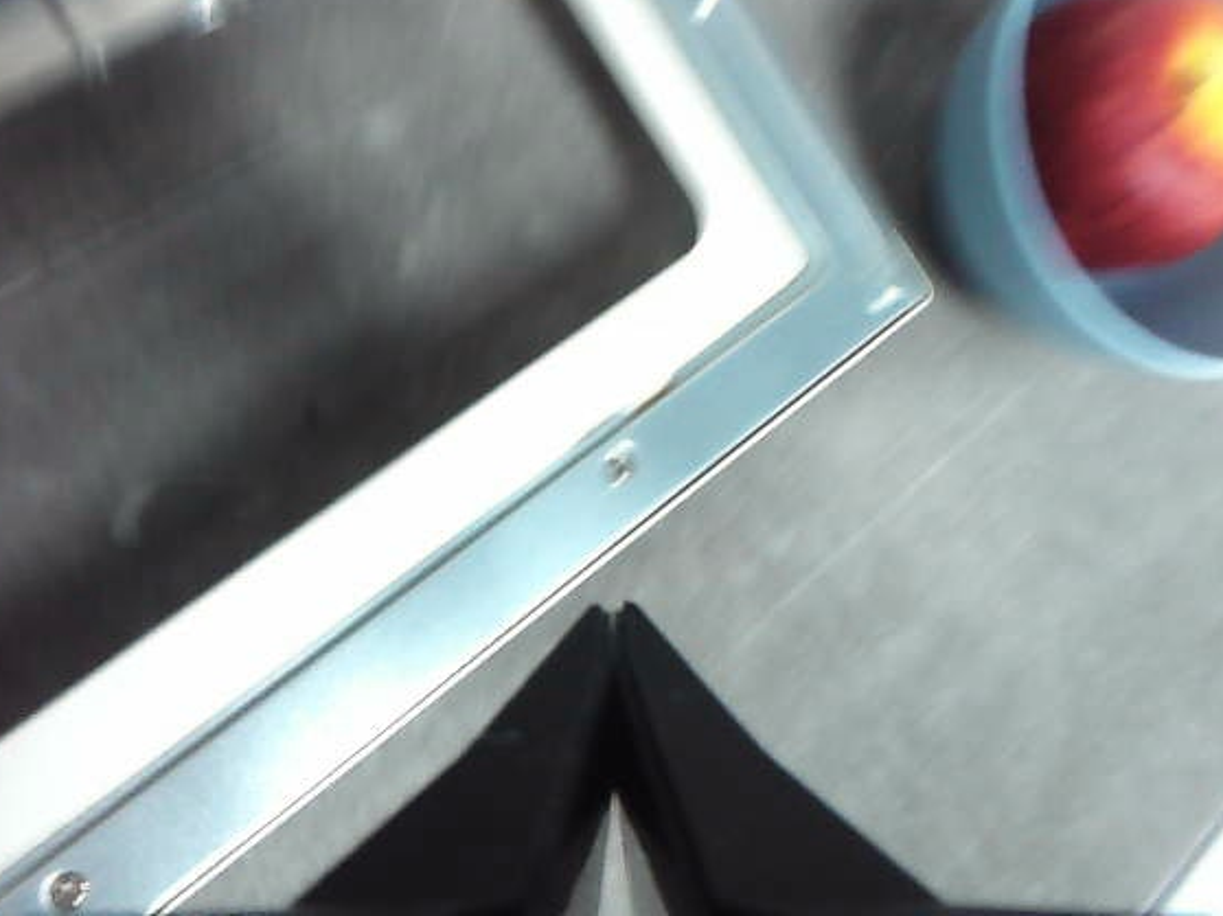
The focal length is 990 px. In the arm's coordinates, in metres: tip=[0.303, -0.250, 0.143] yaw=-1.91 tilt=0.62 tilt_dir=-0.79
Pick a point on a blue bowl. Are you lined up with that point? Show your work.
Blue bowl: pixel (1215, 314)
Going straight down, the gripper lands at: (504, 616)
Gap right in the picture ≈ 0.195 m
Gap up in the picture ≈ 0.077 m
Picture right, in the arm's axes = (cos(yaw), sin(yaw)) = (cos(-1.91), sin(-1.91)) = (-0.333, -0.943)
Picture up, in the arm's axes = (-sin(yaw), cos(yaw)) = (0.943, -0.333)
Move = gap right × picture right + gap up × picture up = 0.195 × (-0.333, -0.943) + 0.077 × (0.943, -0.333) = (0.008, -0.210) m
Goal = tip + move = (0.303, -0.250) + (0.008, -0.210) = (0.311, -0.460) m
Length of the move = √(0.008² + (-0.210)²) = 0.210 m
Lined up (within 0.02 m)? 0.210 ≥ 0.02, so no
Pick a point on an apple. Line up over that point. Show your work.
Apple: pixel (1164, 82)
Going straight down, the gripper lands at: (504, 616)
Gap right in the picture ≈ 0.150 m
Gap up in the picture ≈ 0.122 m
Picture right, in the arm's axes = (cos(yaw), sin(yaw)) = (cos(-1.91), sin(-1.91)) = (-0.333, -0.943)
Picture up, in the arm's axes = (-sin(yaw), cos(yaw)) = (0.943, -0.333)
Move = gap right × picture right + gap up × picture up = 0.150 × (-0.333, -0.943) + 0.122 × (0.943, -0.333) = (0.065, -0.182) m
Goal = tip + move = (0.303, -0.250) + (0.065, -0.182) = (0.368, -0.432) m
Length of the move = √(0.065² + (-0.182)²) = 0.193 m
Lined up before the move (within 0.02 m)? 0.193 ≥ 0.02, so no
